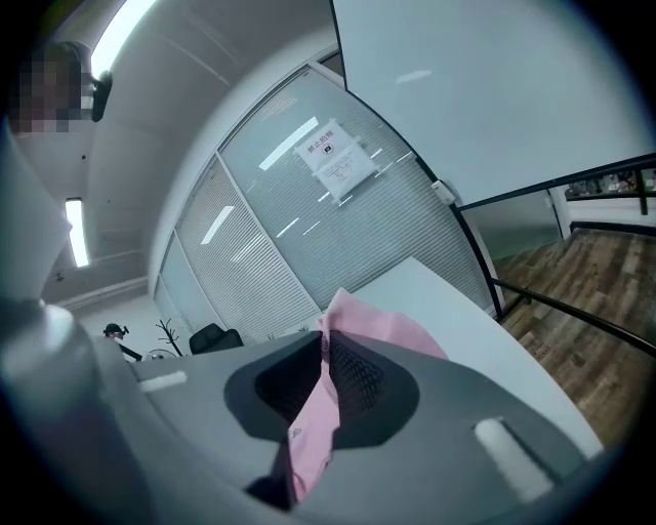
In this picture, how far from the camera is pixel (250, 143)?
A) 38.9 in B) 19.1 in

A)

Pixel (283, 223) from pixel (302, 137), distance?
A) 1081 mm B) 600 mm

B)

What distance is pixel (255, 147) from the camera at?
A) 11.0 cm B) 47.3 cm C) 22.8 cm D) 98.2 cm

D)

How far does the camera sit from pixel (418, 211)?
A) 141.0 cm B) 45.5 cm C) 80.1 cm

C)

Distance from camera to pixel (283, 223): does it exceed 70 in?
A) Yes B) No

B)

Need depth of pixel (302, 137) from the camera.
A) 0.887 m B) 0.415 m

A)

